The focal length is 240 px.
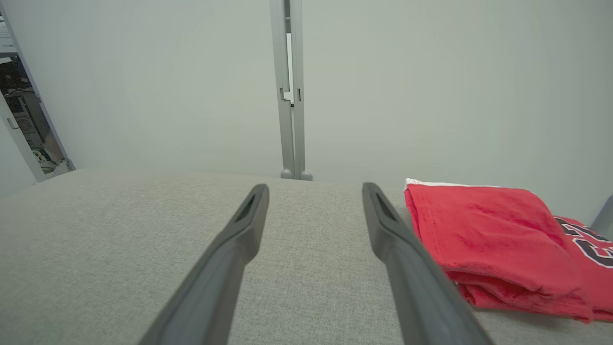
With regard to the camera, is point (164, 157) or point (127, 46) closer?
point (127, 46)

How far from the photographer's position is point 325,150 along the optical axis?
2.468 ft

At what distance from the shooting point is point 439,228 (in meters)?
0.243

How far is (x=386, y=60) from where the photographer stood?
0.604 m

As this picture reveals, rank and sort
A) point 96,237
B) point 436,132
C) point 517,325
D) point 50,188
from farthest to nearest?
point 436,132, point 50,188, point 96,237, point 517,325

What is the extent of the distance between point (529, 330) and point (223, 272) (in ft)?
0.926

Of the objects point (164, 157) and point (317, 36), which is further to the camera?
point (164, 157)

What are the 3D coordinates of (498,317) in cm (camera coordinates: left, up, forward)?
(-17.9, -13.5, 21.0)

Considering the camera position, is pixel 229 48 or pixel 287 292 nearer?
pixel 287 292

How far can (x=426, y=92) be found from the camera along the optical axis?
618mm

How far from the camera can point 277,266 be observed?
267 millimetres

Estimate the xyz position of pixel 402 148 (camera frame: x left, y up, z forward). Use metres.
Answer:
(-0.287, 0.071, 0.698)

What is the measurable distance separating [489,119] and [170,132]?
1002 mm

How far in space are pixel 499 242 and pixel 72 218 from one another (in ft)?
1.882

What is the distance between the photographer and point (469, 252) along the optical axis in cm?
22.0

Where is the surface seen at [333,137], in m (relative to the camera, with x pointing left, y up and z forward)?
(-0.084, 0.106, 0.727)

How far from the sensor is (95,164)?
3.268ft

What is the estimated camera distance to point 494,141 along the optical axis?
635 mm

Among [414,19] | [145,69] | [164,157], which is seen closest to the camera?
[414,19]

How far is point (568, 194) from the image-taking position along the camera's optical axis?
2.141 ft

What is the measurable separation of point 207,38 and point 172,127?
1.106 ft

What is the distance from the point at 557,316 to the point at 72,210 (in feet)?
2.166

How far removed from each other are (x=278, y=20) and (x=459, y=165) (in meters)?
0.650
